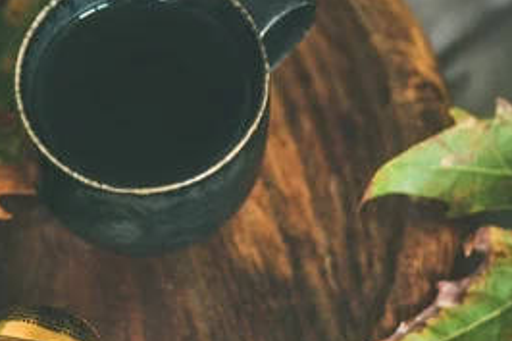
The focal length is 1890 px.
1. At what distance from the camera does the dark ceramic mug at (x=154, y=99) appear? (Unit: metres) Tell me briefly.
The distance between the lens and the dark ceramic mug at (x=154, y=99) is 0.603 metres.
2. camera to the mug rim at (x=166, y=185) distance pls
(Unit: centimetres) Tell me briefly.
The depth of the mug rim at (x=166, y=185) is 56.8 centimetres.
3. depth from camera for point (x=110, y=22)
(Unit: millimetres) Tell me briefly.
The range from the camera to point (x=110, y=22) is 611 millimetres.
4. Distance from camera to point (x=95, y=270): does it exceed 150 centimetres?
no
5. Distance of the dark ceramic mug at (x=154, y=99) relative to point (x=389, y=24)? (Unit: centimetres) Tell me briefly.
The estimated distance from the dark ceramic mug at (x=154, y=99) to point (x=389, y=24) is 11.0 centimetres.
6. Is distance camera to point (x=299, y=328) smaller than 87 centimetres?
yes
